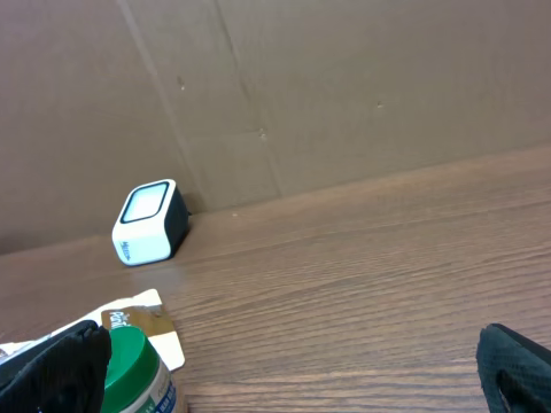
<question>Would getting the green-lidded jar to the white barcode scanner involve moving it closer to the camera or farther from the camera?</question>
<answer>Farther</answer>
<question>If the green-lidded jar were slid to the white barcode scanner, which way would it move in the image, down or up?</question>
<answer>Up</answer>
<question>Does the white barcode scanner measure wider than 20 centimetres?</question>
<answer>No</answer>
